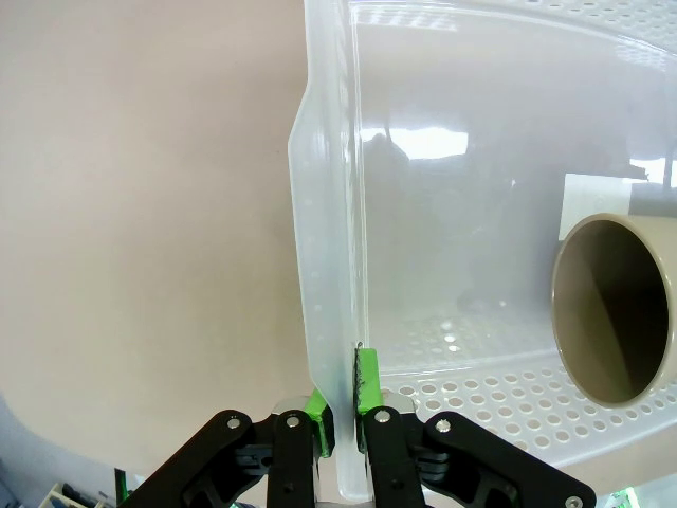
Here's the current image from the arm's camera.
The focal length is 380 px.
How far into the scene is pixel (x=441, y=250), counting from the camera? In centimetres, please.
roughly 20.3 cm
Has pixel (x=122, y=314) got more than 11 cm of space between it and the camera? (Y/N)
Y
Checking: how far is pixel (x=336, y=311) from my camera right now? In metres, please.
roughly 0.106 m
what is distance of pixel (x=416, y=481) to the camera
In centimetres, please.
roughly 7.5 cm
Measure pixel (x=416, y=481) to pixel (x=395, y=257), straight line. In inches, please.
roughly 5.6 in
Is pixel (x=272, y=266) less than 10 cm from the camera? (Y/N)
N
